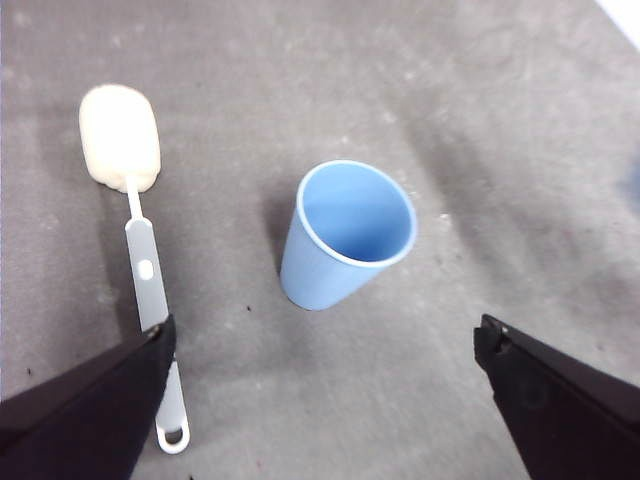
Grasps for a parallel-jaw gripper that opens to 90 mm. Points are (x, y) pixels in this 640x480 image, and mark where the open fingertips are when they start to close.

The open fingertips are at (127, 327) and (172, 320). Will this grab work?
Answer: No

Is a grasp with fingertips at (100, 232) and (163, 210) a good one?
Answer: Yes

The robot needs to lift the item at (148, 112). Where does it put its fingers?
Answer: [[114, 213], [155, 210]]

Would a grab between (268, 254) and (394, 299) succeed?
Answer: No

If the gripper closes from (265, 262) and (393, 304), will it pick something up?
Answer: No

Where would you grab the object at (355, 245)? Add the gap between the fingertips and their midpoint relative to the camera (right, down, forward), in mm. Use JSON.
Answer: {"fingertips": [[293, 189], [355, 296]], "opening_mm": 90, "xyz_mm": [-3, 0, 312]}

